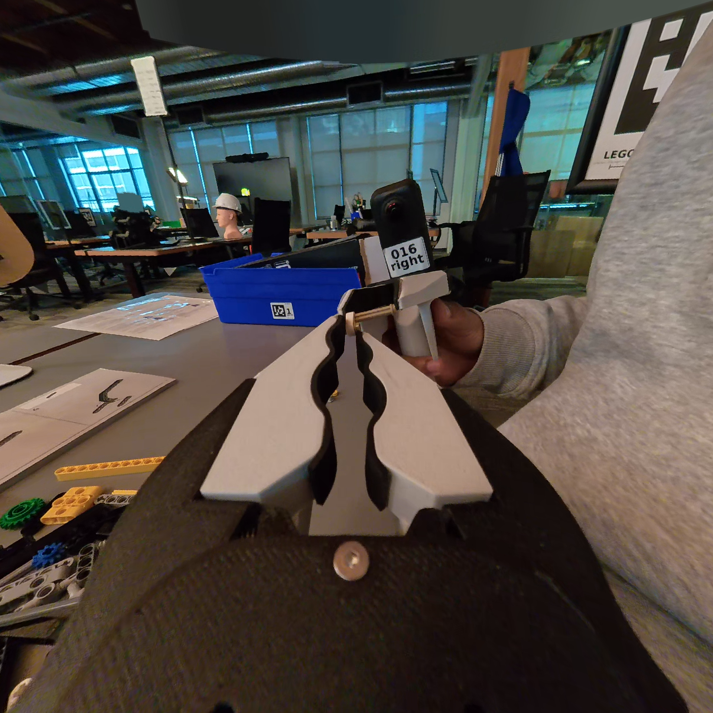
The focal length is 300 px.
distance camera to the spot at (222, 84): 435 cm
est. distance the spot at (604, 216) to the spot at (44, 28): 719 cm
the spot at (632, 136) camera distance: 51 cm
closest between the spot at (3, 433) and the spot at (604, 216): the spot at (3, 433)
